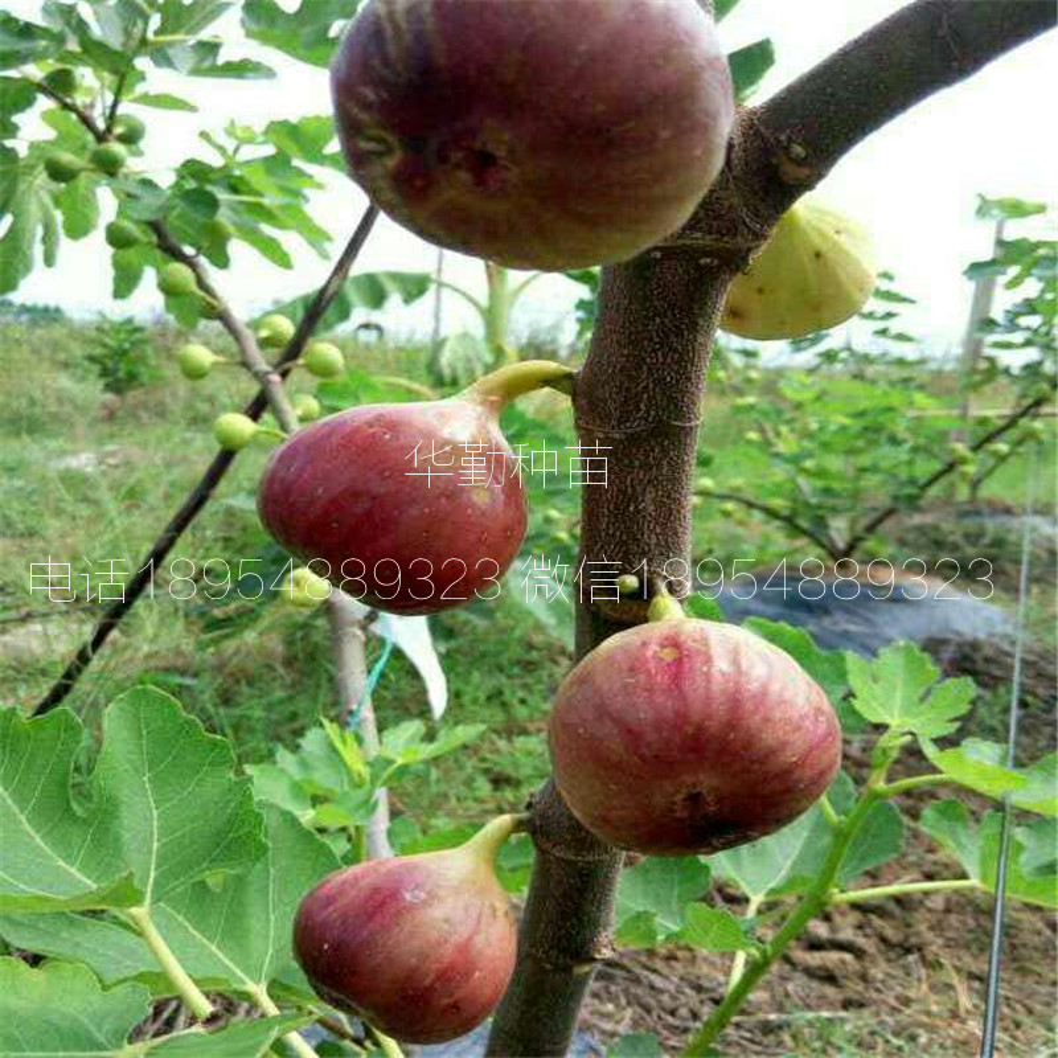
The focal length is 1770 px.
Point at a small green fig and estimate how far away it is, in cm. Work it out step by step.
Position in the image: (803, 277)
Endpoints: (732, 333), (865, 229)
Size in pixels = √((865 − 732)² + (333 − 229)²) = 169 px
True size ≈ 4.1 cm
Depth = focal length × true size / size in pixels = 1770 × 4.1 / 169 = 42.9 cm
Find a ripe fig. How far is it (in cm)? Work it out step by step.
Position in the image: (406, 496)
Endpoints: (277, 538), (568, 374)
Size in pixels = √((568 − 277)² + (538 − 374)²) = 334 px
True size ≈ 6.9 cm
Depth = focal length × true size / size in pixels = 1770 × 6.9 / 334 = 36.6 cm
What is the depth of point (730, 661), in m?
0.34
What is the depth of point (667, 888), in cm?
54.8
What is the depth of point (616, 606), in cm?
38.2
